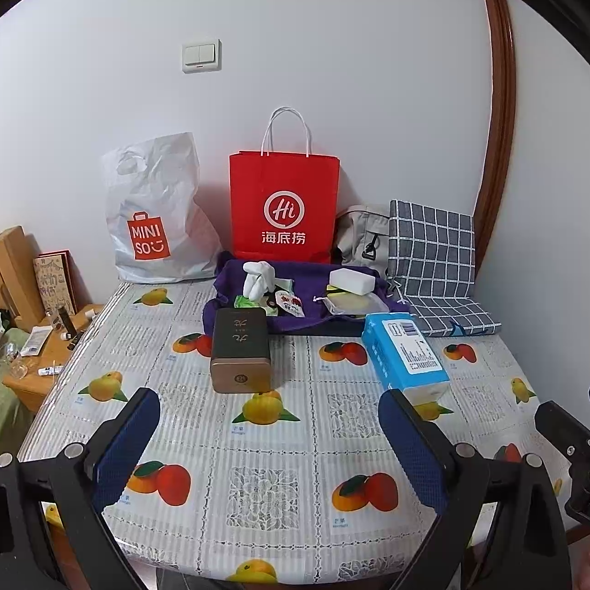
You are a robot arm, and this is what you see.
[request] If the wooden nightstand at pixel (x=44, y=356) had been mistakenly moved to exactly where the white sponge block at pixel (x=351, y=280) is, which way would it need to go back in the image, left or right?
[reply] left
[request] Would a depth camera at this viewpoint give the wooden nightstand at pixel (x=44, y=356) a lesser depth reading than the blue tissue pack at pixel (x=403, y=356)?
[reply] no
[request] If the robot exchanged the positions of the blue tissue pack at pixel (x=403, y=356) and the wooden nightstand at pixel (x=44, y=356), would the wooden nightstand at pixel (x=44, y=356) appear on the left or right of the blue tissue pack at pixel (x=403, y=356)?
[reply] right
